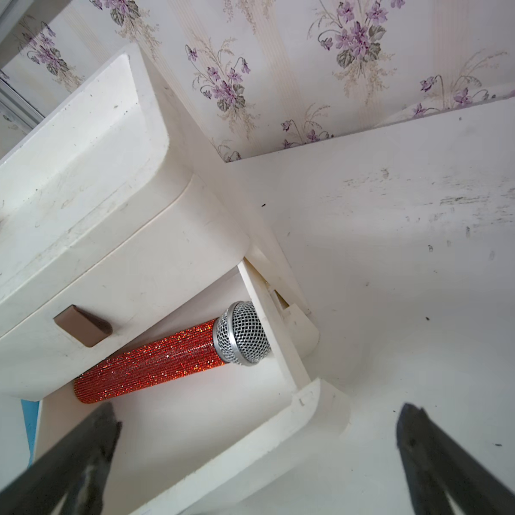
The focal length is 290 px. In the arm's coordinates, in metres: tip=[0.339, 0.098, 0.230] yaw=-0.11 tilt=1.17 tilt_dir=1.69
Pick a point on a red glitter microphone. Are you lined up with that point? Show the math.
Red glitter microphone: pixel (230, 338)
Spot straight below the gripper: (375, 467)
Offset right in the image ≈ -0.071 m
Offset up in the image ≈ 0.075 m
Image right, in the arm's axes = (cos(yaw), sin(yaw)) = (cos(-0.11), sin(-0.11)) = (0.994, -0.110)
Image up, in the arm's axes = (-sin(yaw), cos(yaw)) = (0.110, 0.994)
Move = offset right · image right + offset up · image up = -0.071 · (0.994, -0.110) + 0.075 · (0.110, 0.994) = (-0.062, 0.082) m
Target = tip + move = (0.339, 0.098) + (-0.062, 0.082) = (0.277, 0.180) m
Distance to move = √((-0.062)² + 0.082²) = 0.103 m
Lined up (within 0.02 m)? 0.103 ≥ 0.02, so no
